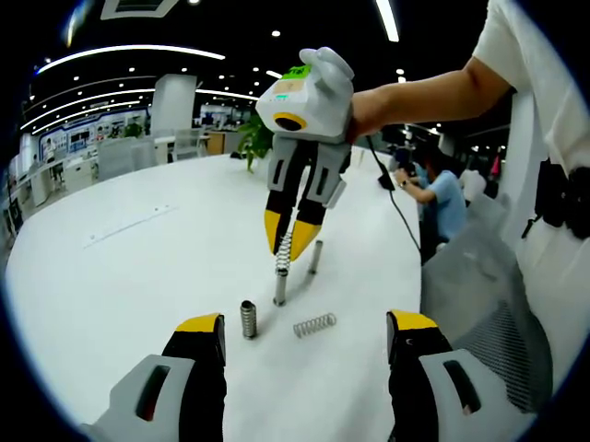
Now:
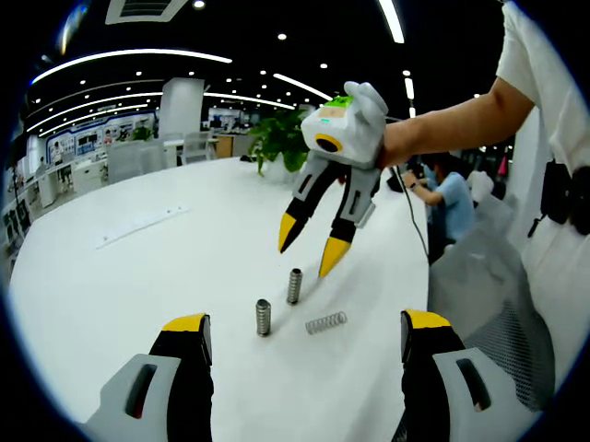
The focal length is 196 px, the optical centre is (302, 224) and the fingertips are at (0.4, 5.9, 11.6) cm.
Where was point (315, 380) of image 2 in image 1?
[305, 384]
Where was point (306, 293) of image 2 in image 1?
[292, 293]
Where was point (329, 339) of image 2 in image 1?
[319, 342]
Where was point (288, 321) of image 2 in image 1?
[275, 324]
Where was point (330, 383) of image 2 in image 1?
[320, 388]
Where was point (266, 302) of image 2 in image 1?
[251, 304]
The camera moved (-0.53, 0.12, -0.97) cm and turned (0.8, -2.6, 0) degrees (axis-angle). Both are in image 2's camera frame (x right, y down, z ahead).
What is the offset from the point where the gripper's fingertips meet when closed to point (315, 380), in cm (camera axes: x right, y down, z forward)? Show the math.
Match in image 1: (305, 384)
Lens distortion: too large to triangulate
Depth by eye ~ 15.8 cm
Right of the camera ~ 1.4 cm
Down from the camera ~ 16.6 cm
From the fingertips = (right, down, depth) - fingertips = (1.4, 16.6, 15.8) - (0.4, 5.9, 11.6) = (1.0, 10.7, 4.2) cm
Between the fingers? no
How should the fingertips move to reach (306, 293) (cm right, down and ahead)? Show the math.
Match in image 1: (292, 293)
Lens distortion: small
Corrected for the turn = (292, 293) rotated by (-0.8, 2.6, 0) degrees = (301, 296)
Disparity in x = 301 - 306 = -5 px, too small to triangulate
Depth by eye ~ 27.8 cm
Right of the camera ~ 0.7 cm
Down from the camera ~ 10.2 cm
From the fingertips = (right, down, depth) - fingertips = (0.7, 10.2, 27.8) - (0.4, 5.9, 11.6) = (0.3, 4.3, 16.2) cm
Between the fingers? no
